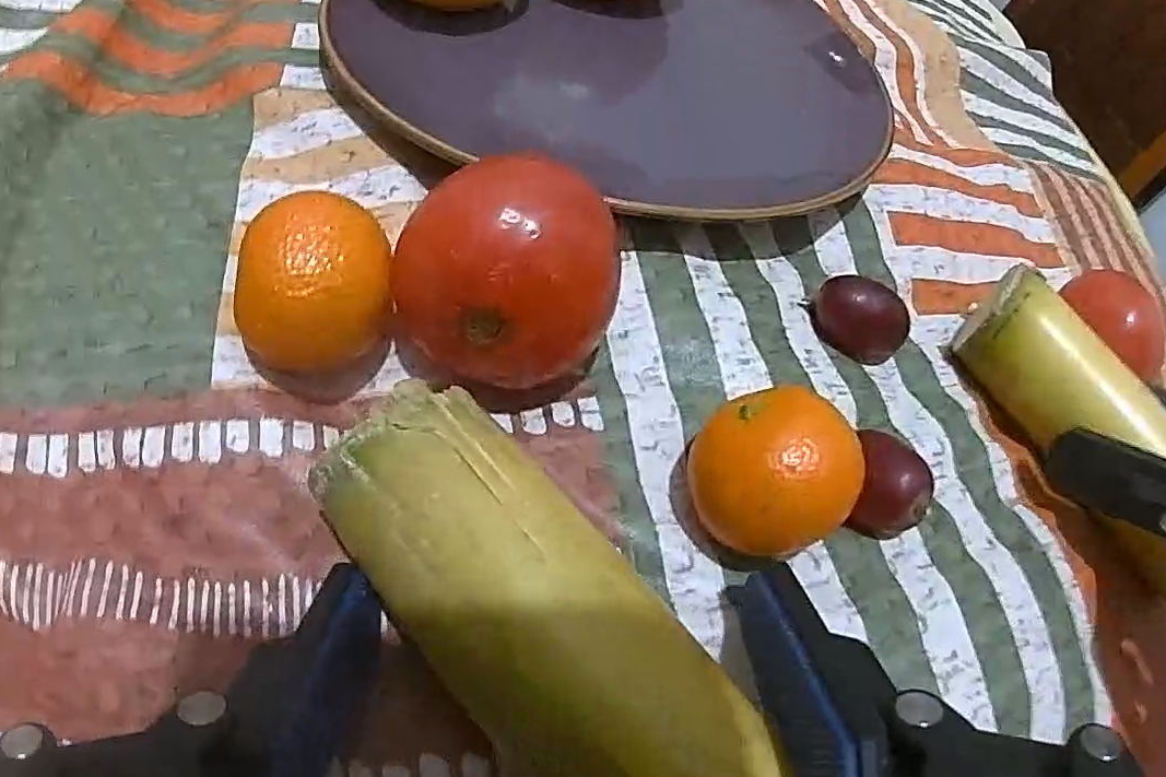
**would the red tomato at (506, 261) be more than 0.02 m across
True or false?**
true

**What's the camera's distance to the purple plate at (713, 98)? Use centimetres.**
20.4 cm

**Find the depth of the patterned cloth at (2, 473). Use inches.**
4.2 in

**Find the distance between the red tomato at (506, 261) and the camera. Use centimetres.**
11.5 cm

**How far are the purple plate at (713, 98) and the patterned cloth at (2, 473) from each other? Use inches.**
9.0 in

